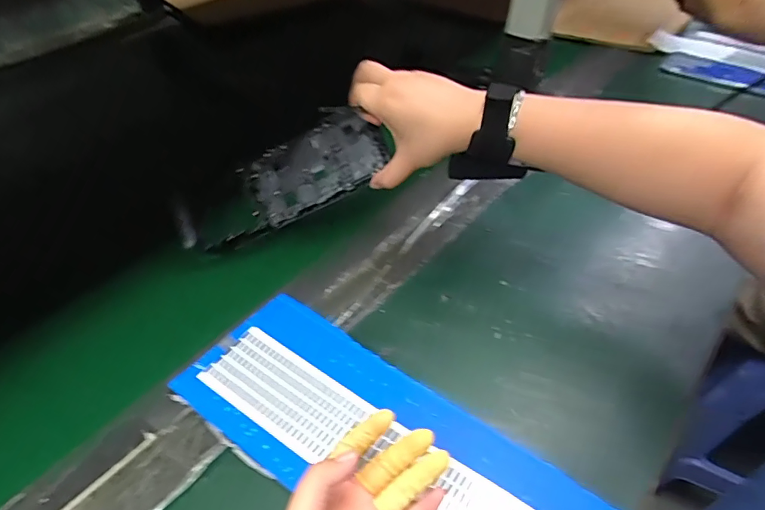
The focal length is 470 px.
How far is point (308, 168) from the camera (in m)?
0.468
